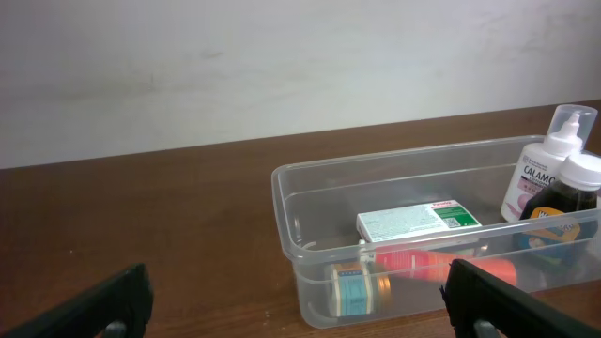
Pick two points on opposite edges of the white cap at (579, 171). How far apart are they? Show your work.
Actual size ≈ 3.1 cm
Endpoints: (579, 154), (579, 189)
Apparent size = 189 − 154 = 35 px
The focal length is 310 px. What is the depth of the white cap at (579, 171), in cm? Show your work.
Distance from the camera = focal length × actual size ÷ apparent size = 310 × 3.1 ÷ 35 = 27.5 cm
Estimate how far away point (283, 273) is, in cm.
31.7
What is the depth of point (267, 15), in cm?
52.1
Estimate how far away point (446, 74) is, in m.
0.629
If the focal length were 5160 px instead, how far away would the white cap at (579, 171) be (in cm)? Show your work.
Distance from the camera = focal length × actual size ÷ apparent size = 5160 × 3.1 ÷ 35 = 457.0 cm
